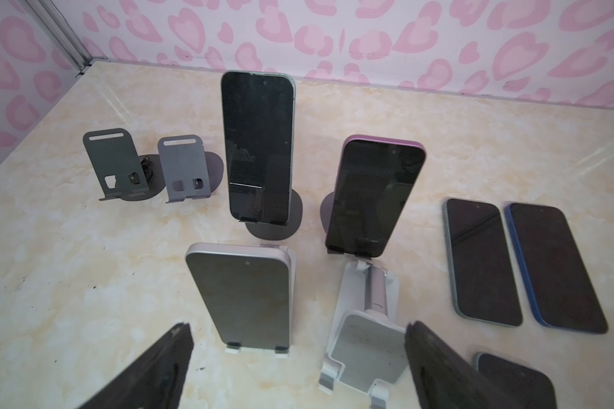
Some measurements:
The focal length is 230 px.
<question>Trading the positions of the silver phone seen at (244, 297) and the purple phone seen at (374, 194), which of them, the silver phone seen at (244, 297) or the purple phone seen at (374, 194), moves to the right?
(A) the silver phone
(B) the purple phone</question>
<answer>(A)</answer>
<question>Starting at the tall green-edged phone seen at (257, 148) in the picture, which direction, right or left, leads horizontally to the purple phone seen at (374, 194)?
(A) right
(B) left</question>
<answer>(A)</answer>
